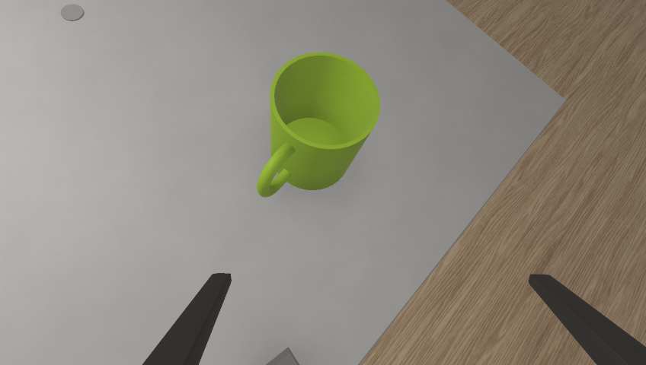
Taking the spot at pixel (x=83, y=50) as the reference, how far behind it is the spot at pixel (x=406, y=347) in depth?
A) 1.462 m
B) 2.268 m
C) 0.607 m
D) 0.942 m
C) 0.607 m
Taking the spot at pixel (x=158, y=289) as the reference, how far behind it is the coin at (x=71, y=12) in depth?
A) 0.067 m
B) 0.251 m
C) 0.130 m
A) 0.067 m
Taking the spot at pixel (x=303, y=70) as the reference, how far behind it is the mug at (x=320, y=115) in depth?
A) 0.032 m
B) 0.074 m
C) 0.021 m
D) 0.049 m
B) 0.074 m
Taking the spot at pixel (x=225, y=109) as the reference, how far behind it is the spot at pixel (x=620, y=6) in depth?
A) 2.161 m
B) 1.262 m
B) 1.262 m
